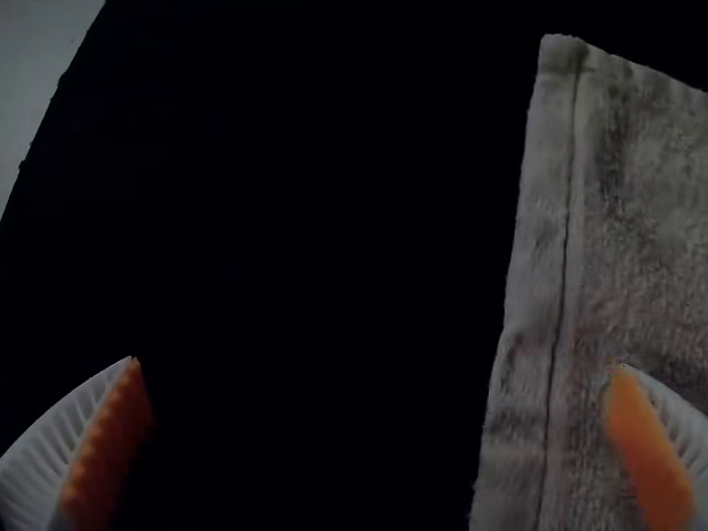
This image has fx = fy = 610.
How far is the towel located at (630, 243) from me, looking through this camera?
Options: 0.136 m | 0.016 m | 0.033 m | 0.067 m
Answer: 0.136 m
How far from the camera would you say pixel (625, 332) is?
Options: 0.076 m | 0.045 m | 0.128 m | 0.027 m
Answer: 0.128 m
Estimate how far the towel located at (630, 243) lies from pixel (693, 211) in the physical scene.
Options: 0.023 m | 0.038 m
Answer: 0.023 m
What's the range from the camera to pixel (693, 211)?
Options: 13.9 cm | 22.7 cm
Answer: 13.9 cm
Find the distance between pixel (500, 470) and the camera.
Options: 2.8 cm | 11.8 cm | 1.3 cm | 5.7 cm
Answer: 11.8 cm
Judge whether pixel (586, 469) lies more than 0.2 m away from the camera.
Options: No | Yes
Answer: No
